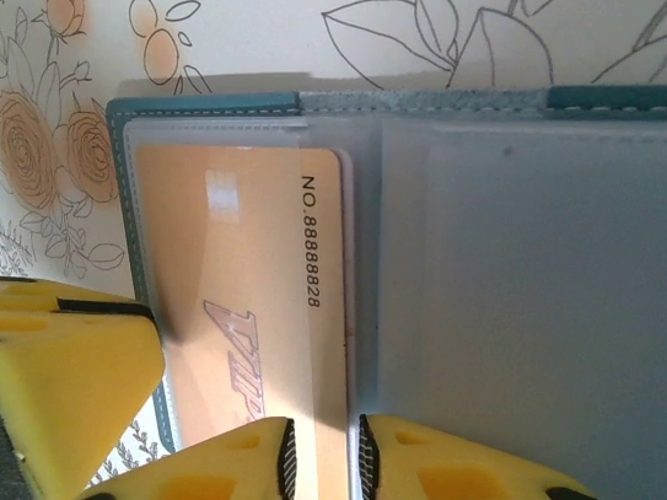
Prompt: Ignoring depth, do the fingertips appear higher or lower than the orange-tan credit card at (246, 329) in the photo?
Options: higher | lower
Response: lower

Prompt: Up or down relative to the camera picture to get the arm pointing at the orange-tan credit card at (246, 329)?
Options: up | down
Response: up

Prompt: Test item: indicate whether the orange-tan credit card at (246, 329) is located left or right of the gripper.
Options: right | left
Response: left

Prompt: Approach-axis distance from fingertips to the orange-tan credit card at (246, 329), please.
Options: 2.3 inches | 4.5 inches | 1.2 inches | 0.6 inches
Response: 0.6 inches

